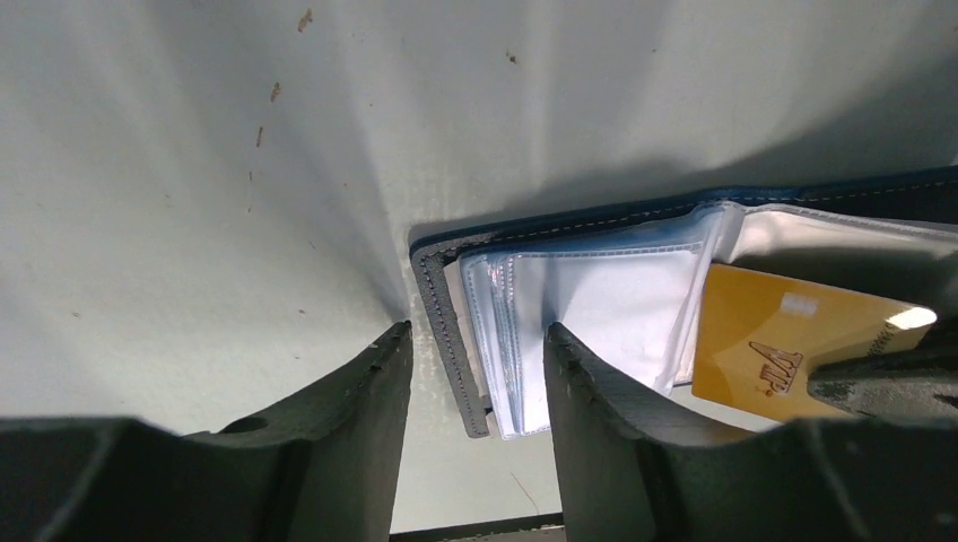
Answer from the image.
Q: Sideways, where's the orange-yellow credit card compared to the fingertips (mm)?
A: 92 mm to the right.
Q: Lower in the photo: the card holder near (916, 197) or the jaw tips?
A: The jaw tips.
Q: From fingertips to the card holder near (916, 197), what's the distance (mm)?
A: 129 mm.
